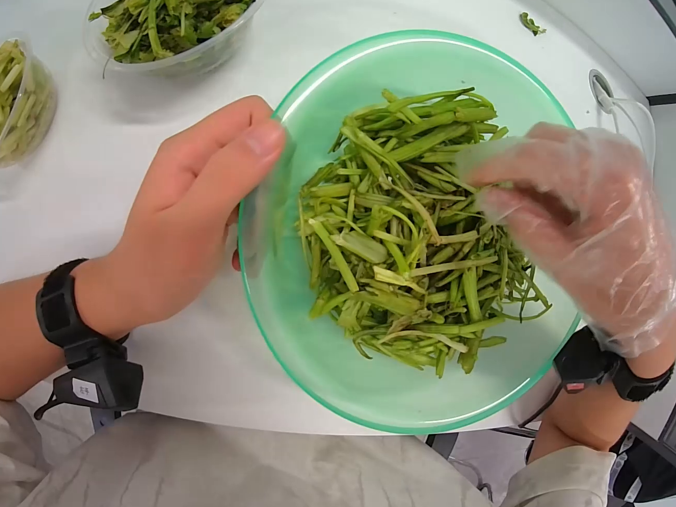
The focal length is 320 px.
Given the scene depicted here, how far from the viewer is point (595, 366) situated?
0.140 metres

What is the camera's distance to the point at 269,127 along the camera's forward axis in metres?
0.120

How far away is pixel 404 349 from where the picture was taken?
8.10 inches

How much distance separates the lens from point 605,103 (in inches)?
9.59

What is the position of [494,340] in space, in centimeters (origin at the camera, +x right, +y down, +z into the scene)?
(11.8, 6.2, 21.2)

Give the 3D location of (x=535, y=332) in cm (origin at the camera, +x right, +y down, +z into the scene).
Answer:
(15.4, 5.6, 20.7)

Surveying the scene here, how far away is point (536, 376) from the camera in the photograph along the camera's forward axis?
0.617 feet

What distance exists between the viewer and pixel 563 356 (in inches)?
6.02

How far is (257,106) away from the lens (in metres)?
0.136

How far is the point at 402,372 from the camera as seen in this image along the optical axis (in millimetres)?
199

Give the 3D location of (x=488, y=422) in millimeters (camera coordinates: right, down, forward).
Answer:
(167, 180, 286)

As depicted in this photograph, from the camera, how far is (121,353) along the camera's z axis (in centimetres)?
16.2
